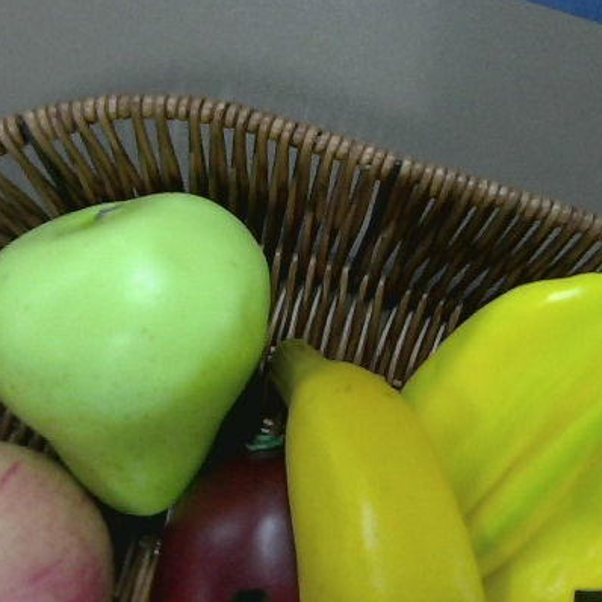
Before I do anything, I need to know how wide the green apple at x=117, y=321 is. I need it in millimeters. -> 71
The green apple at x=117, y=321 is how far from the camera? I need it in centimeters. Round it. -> 16
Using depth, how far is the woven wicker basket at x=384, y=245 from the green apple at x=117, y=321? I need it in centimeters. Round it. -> 9
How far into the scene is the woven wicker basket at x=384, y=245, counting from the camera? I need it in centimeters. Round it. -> 21
